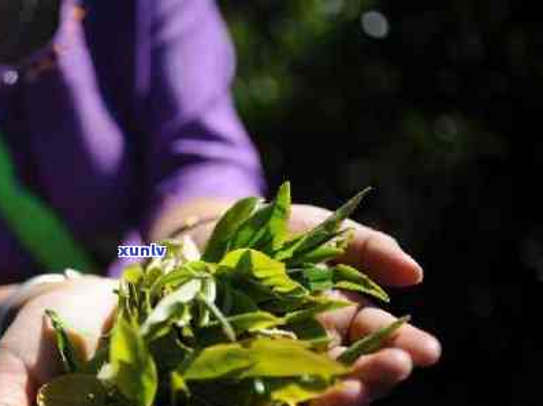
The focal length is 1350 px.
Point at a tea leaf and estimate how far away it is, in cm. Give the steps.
Location: (259, 361)
Edges: (181, 365), (343, 365)
Size in the image = 343 - 181 = 162 px
Actual size ≈ 7.6 cm
Distance = focal length * actual size / size in the image = 1350 * 7.6 / 162 = 63.3 cm
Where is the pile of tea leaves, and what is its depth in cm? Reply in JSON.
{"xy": [215, 336], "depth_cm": 66.1}
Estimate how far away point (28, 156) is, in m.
0.822
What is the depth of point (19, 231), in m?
0.809
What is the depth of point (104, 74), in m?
0.841
